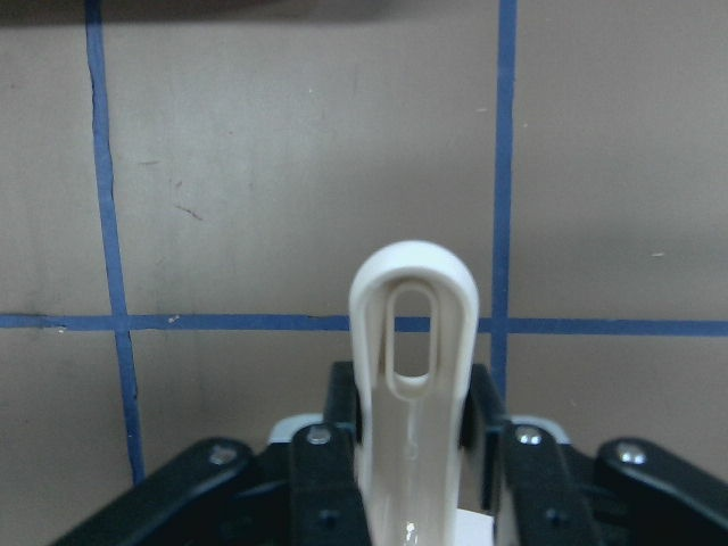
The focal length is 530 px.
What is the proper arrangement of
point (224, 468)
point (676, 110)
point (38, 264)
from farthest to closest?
point (38, 264) → point (676, 110) → point (224, 468)

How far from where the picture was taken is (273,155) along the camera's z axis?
0.31 m

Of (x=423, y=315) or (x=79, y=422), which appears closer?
(x=423, y=315)

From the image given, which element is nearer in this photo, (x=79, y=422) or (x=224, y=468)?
(x=224, y=468)

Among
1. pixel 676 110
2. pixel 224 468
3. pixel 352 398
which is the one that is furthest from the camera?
pixel 676 110

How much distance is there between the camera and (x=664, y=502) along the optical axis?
9.4 cm

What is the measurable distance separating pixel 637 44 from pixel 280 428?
0.28 metres

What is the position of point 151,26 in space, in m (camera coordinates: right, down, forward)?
(-0.125, -0.141, 0.301)

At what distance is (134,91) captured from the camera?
1.011 ft

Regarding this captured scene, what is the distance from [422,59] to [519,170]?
0.269 feet

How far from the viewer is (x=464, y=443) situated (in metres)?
0.14

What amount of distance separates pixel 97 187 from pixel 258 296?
4.63 inches

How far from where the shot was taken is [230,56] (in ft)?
0.99

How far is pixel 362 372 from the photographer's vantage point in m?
0.14

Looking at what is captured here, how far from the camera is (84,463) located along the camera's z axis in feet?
1.13

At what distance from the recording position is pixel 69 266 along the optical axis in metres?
0.33

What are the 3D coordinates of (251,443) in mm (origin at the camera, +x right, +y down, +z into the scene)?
(-74, 109, 334)

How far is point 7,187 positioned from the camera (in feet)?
1.05

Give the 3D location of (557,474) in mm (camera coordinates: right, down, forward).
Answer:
(33, 36, 92)

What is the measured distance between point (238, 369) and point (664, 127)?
28.4 cm

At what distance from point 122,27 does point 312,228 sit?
15.9cm

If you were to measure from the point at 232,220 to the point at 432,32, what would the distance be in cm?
15.6
